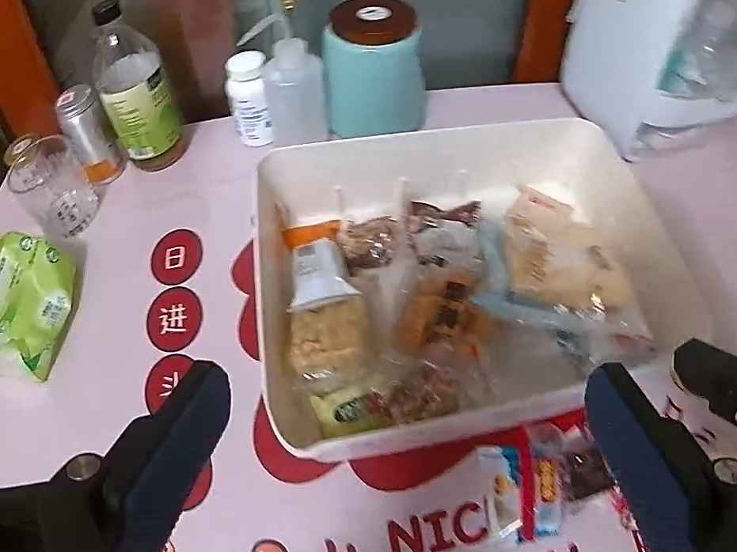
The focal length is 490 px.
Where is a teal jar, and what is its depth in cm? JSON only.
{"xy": [376, 92], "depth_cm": 47.1}
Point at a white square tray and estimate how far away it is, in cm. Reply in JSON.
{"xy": [565, 160], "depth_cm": 46.3}
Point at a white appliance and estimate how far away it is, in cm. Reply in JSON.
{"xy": [689, 2], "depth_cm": 34.7}
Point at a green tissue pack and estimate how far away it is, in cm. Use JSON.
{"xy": [16, 316], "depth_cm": 33.6}
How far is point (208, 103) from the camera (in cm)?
56.7
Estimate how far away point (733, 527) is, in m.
0.05
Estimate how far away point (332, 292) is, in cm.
34.3
